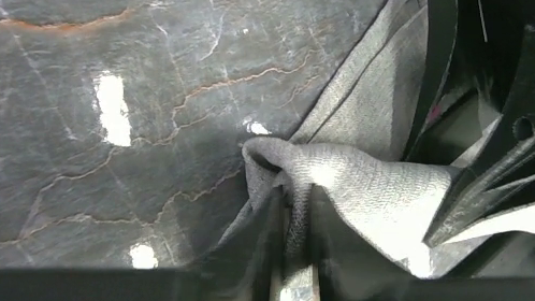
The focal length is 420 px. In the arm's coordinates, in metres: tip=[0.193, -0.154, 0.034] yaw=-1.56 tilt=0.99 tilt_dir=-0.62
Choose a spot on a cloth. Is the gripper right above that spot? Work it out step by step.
Cloth: pixel (344, 149)
Where the gripper would land: (296, 196)
Error right in the picture ≈ 0.040 m
Error up in the picture ≈ 0.011 m
Picture right, in the arm's axes = (cos(yaw), sin(yaw)) = (cos(-1.56), sin(-1.56)) = (0.011, -1.000)
Picture up, in the arm's axes = (-sin(yaw), cos(yaw)) = (1.000, 0.011)
Move = error right × picture right + error up × picture up = 0.040 × (0.011, -1.000) + 0.011 × (1.000, 0.011) = (0.011, -0.040) m
Goal = tip + move = (0.193, -0.154) + (0.011, -0.040) = (0.204, -0.194) m
Distance to move = √(0.011² + (-0.040)²) = 0.041 m
Lined up (within 0.02 m)? 0.041 ≥ 0.02, so no
